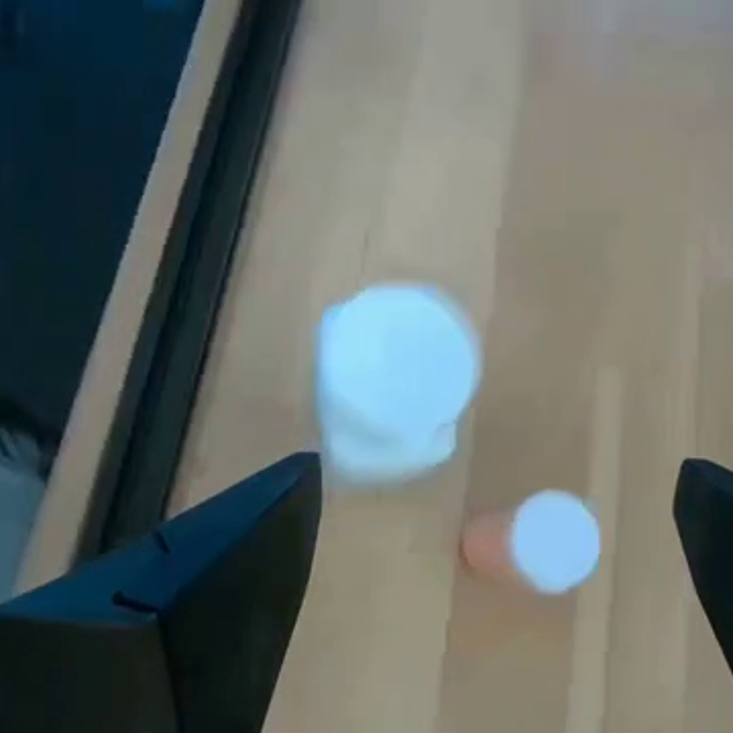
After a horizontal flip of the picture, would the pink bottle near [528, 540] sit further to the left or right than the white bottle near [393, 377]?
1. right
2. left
2
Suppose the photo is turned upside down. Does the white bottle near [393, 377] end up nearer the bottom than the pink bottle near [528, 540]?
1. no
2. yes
2
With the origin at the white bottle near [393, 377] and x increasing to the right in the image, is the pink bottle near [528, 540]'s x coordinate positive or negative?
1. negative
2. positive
2
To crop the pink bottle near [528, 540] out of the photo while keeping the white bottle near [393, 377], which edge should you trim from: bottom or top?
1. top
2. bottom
2
